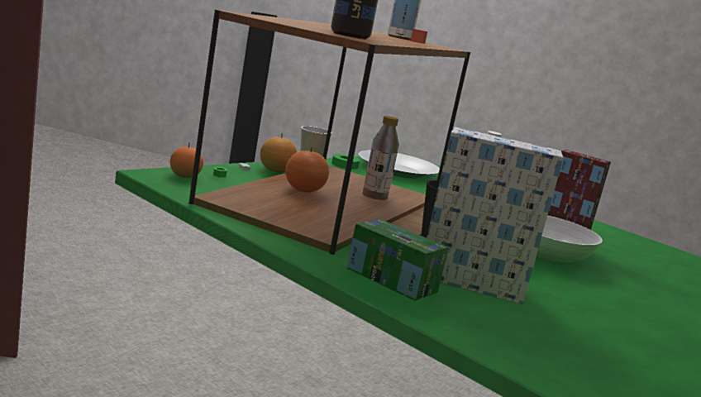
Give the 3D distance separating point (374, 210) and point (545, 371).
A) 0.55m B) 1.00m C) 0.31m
A) 0.55m
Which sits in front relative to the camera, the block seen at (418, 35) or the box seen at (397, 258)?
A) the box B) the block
A) the box
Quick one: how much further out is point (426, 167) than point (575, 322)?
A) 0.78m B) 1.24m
A) 0.78m
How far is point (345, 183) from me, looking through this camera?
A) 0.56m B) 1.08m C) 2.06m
B) 1.08m
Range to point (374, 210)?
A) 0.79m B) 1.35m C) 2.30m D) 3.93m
B) 1.35m
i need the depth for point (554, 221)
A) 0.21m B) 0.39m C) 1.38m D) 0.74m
C) 1.38m
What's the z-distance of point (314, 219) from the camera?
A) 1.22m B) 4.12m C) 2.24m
A) 1.22m
